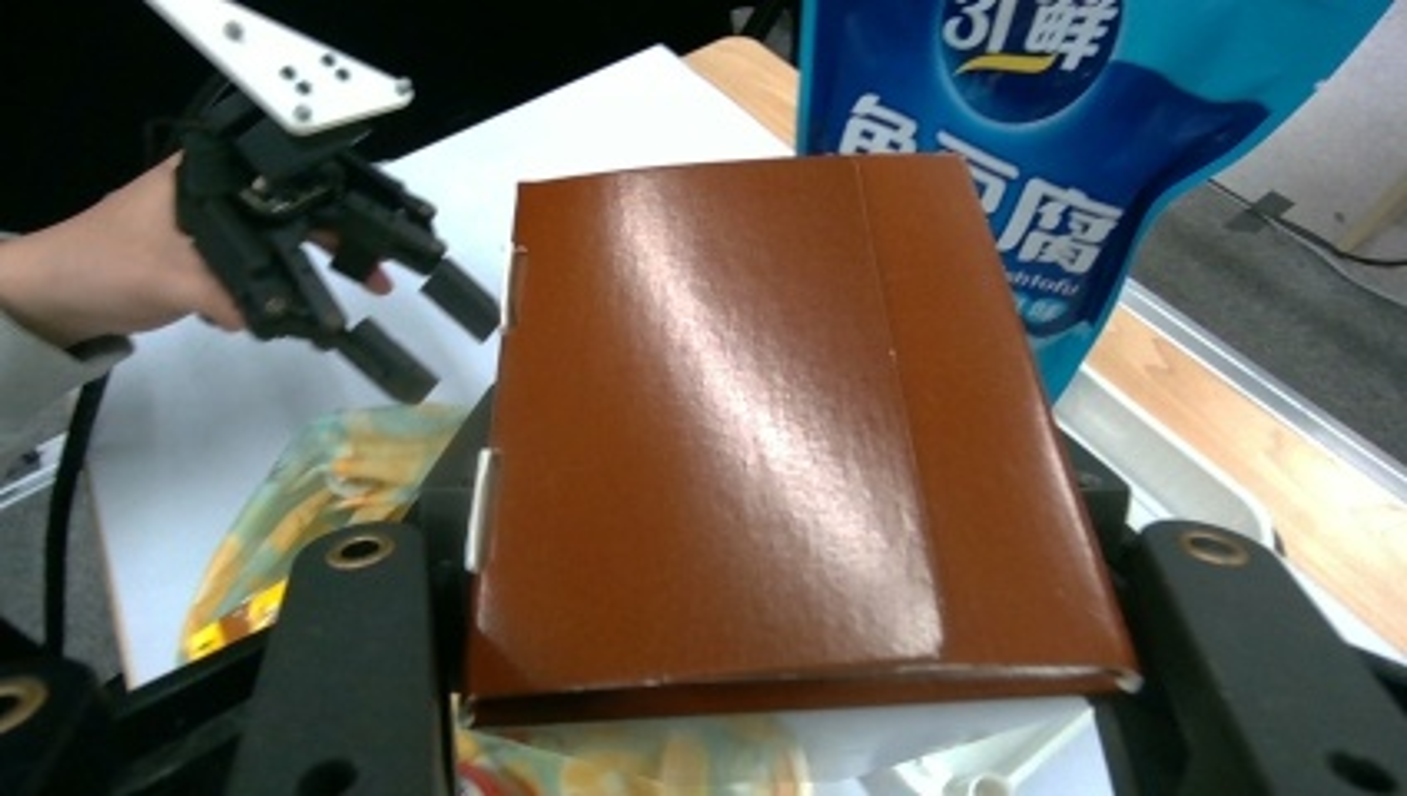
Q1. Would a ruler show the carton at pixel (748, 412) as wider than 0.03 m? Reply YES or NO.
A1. YES

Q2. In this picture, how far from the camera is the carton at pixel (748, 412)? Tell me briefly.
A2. Relative to the camera, the carton at pixel (748, 412) sits at a depth of 0.078 m.

